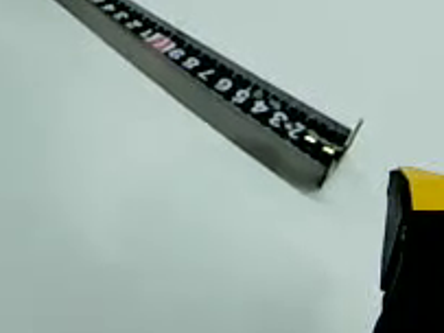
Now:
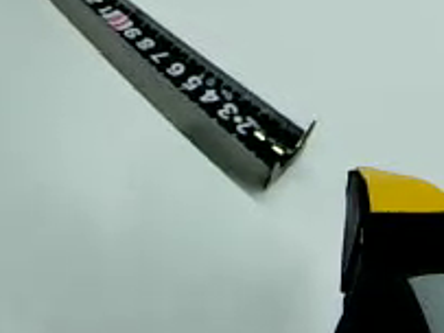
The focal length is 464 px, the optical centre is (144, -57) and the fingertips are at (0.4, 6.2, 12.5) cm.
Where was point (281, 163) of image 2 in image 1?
[333, 162]
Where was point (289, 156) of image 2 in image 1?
[338, 155]
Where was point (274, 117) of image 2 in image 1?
[322, 120]
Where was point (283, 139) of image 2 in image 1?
[332, 139]
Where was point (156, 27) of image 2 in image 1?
[199, 46]
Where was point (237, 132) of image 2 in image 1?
[290, 138]
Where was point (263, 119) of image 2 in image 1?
[312, 124]
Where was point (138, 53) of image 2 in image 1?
[186, 72]
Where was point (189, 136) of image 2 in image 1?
[240, 145]
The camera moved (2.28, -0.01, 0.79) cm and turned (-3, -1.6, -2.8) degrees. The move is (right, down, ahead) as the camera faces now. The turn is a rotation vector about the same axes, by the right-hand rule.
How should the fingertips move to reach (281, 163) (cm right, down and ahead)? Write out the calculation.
Match in image 1: (333, 162)
Lens distortion: too large to triangulate
Depth ≈ 14.7 cm
Right of the camera ≈ 4.9 cm
Down from the camera ≈ 7.8 cm
From the fingertips = (right, down, depth) − fingertips = (4.9, 7.8, 14.7) − (0.4, 6.2, 12.5) = (4.5, 1.6, 2.2) cm
Between the fingers? no
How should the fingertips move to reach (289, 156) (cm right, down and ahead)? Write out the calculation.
Match in image 1: (338, 155)
Lens distortion: too large to triangulate
Depth ≈ 14.9 cm
Right of the camera ≈ 5.2 cm
Down from the camera ≈ 7.7 cm
From the fingertips = (right, down, depth) − fingertips = (5.2, 7.7, 14.9) − (0.4, 6.2, 12.5) = (4.8, 1.5, 2.4) cm
Between the fingers? no
